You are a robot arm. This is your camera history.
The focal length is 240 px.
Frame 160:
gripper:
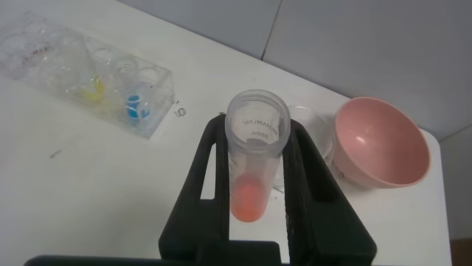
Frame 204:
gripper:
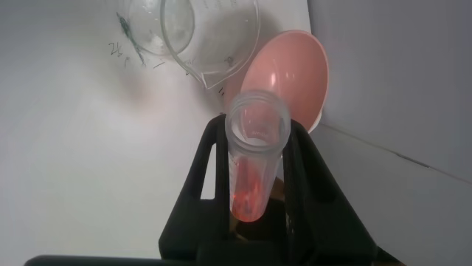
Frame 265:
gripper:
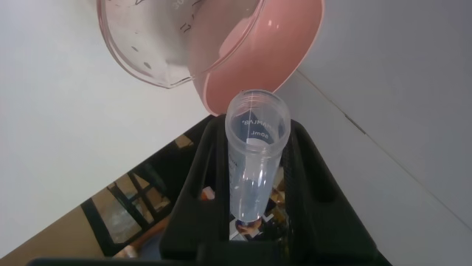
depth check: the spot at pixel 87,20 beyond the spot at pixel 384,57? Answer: no
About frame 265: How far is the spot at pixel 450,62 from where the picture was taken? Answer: 229 millimeters
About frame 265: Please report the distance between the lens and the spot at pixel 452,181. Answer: 308 millimeters
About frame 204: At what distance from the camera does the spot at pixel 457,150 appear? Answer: 305 millimeters
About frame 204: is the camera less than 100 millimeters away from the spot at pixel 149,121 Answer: no
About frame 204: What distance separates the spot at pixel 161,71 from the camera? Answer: 260 millimeters
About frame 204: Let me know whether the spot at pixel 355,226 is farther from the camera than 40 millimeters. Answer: yes
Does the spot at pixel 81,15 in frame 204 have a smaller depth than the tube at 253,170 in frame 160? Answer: no
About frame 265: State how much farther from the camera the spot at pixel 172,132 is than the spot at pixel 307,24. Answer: 119 millimeters
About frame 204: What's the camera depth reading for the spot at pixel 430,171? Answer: 351 millimeters
